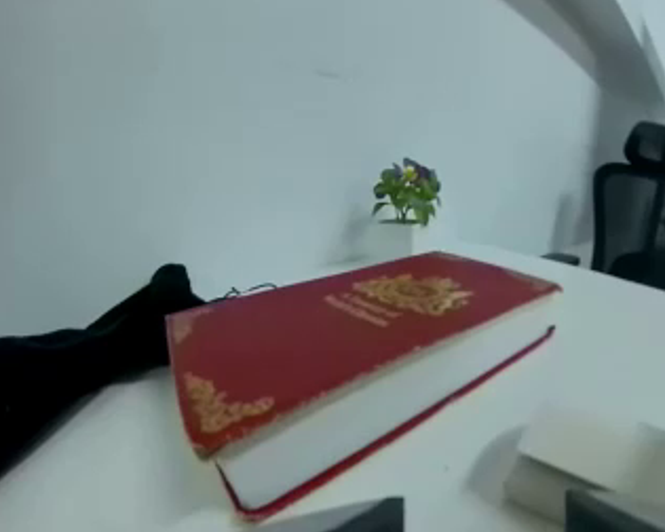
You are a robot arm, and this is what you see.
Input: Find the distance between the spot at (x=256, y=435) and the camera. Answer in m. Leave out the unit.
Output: 0.114
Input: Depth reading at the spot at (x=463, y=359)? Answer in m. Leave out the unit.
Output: 0.173
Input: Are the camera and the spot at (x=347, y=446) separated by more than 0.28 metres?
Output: no
